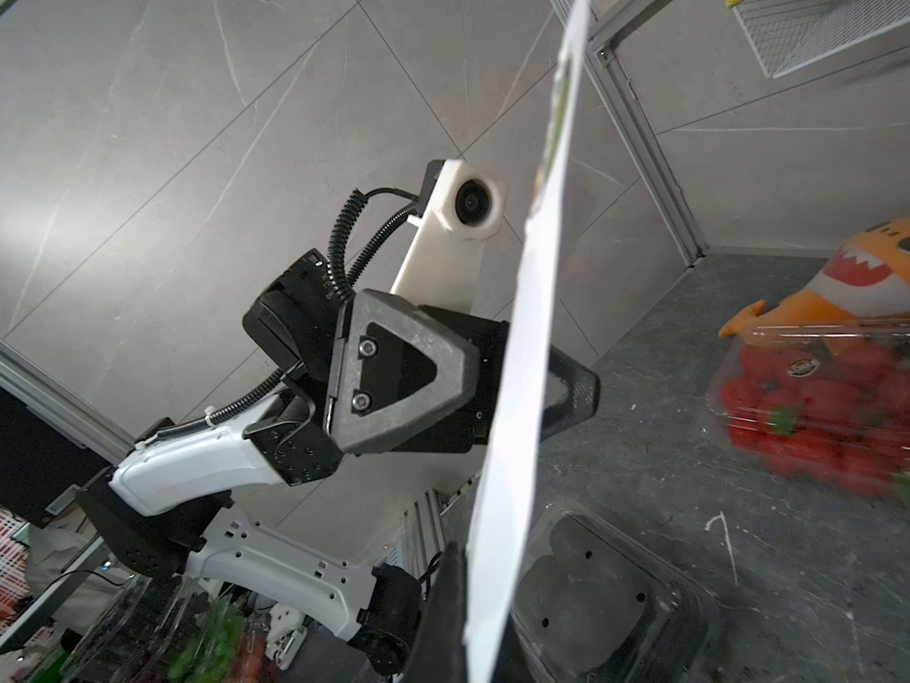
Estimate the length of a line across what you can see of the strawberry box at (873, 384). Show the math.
Physical size ≈ 16.0 cm
Edges: (847, 491), (889, 321)
Size in the image = √((889 − 847)² + (491 − 321)²) = 175 px
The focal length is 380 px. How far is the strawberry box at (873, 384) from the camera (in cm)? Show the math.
Depth = focal length × physical size ÷ size in the image = 380 × 16.0 ÷ 175 = 34.7 cm
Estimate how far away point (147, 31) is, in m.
0.529
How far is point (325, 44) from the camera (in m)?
0.581
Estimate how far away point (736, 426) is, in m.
0.398
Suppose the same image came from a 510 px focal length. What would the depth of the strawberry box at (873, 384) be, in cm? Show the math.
Depth = focal length × physical size ÷ size in the image = 510 × 16.0 ÷ 175 = 46.6 cm
